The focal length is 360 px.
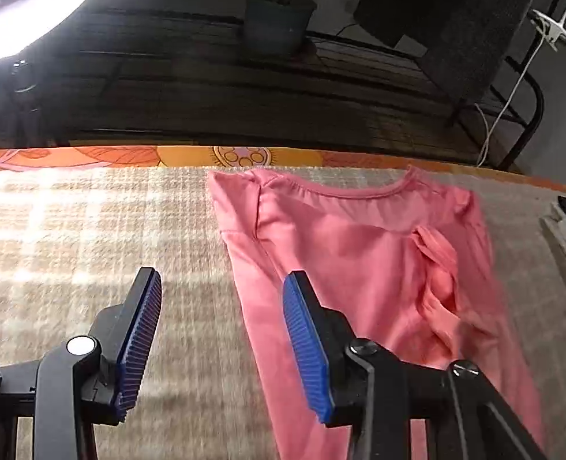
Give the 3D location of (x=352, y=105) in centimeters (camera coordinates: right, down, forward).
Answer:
(23.0, -38.2, 106.6)

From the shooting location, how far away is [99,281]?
209mm

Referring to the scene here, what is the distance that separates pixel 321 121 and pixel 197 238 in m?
0.80

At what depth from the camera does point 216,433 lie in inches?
7.16

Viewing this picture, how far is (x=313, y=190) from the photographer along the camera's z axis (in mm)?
278

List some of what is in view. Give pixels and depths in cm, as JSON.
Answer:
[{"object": "pink short-sleeved shirt", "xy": [357, 263], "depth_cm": 24.6}, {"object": "beige checked woven cloth", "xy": [17, 240], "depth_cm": 19.8}]

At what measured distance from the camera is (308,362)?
0.09 m

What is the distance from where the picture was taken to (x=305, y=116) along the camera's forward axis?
955 mm

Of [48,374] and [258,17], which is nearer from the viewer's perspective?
[48,374]

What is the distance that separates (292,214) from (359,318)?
87mm

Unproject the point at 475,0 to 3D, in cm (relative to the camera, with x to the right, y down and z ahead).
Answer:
(36.3, -37.9, 46.8)

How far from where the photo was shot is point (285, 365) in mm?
191

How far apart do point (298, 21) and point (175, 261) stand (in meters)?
0.56

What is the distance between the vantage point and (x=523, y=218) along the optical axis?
403 millimetres

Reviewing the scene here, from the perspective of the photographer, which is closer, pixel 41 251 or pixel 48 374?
pixel 48 374

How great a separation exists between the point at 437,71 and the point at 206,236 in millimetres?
557

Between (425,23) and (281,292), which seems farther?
(425,23)

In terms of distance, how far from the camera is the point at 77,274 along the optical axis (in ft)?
0.68
